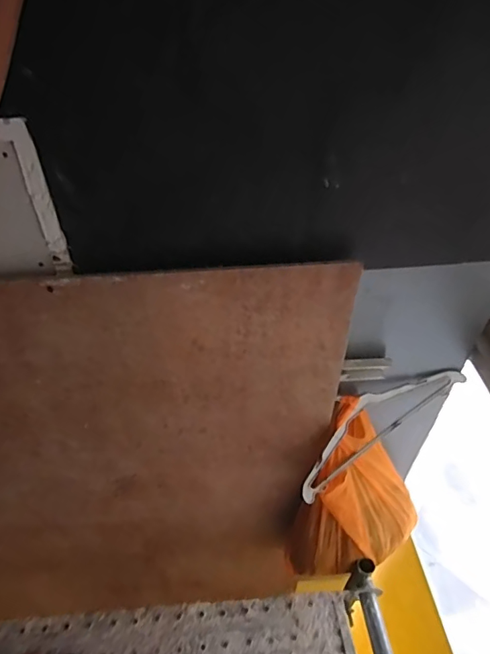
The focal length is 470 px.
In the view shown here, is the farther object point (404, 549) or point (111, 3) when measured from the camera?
point (404, 549)

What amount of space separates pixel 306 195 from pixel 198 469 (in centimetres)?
65.0

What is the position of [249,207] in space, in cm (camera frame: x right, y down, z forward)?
(0.5, -17.0, 72.5)

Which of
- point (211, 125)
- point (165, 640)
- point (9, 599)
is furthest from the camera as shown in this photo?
point (9, 599)

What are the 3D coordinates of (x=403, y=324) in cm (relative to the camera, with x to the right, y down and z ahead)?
(29.0, 0.1, 89.3)

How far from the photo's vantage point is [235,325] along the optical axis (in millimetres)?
800

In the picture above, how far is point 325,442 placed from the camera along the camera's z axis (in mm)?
997

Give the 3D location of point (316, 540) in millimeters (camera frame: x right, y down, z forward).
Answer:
(173, 514, 1088)

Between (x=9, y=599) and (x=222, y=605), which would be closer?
(x=222, y=605)

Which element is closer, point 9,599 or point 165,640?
point 165,640

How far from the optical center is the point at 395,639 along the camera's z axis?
1.348 metres

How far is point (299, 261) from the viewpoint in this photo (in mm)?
765

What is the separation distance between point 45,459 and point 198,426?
1.119ft

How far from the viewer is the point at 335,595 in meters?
1.056

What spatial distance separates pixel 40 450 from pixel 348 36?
873 mm

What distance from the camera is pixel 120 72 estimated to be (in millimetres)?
604

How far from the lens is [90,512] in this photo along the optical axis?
43.64 inches

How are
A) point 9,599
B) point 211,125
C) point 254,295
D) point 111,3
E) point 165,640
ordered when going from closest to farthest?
point 111,3 < point 211,125 < point 254,295 < point 165,640 < point 9,599

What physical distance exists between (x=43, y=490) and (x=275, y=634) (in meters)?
0.628

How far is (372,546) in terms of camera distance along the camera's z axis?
1.077 meters

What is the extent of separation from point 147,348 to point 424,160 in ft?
1.660

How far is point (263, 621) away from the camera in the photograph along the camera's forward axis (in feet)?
3.321

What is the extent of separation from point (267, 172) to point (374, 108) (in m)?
0.153
